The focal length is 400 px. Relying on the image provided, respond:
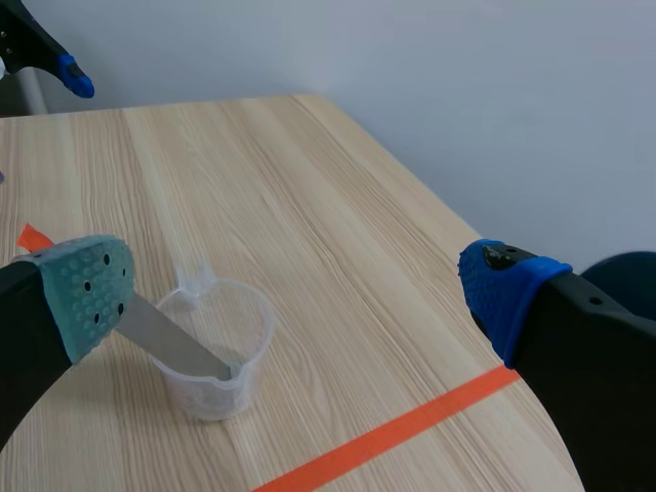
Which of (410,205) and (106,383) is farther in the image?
(410,205)

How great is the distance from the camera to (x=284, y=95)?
81.6cm

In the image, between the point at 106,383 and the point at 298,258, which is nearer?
the point at 106,383

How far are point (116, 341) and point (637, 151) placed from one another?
0.978 metres

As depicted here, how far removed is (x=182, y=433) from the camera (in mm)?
322

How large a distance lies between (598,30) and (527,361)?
0.832 meters

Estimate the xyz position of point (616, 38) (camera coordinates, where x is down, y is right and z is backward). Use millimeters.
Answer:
(-360, 494, -692)

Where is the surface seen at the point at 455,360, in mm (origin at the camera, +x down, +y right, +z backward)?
(120, 125, -412)

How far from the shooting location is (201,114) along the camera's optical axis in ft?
2.335

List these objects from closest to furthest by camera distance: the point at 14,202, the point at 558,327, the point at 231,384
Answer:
the point at 558,327 < the point at 231,384 < the point at 14,202

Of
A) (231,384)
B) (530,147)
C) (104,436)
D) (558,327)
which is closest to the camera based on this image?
(558,327)

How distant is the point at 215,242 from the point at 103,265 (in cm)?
40.1

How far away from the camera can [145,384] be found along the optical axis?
34.7cm

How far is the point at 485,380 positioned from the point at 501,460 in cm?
7.5

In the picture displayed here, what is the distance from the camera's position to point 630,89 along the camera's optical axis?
29.14 inches

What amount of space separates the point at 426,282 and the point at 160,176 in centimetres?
39.2

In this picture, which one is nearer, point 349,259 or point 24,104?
point 349,259

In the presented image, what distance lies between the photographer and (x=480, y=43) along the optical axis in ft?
2.414

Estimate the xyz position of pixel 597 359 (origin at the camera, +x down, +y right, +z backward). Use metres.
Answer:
(0.021, 0.047, -0.070)

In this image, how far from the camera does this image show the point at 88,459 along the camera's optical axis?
0.980 ft

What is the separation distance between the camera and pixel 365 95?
32.67 inches

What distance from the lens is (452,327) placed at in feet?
1.451

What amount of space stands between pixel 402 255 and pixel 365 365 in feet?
0.561
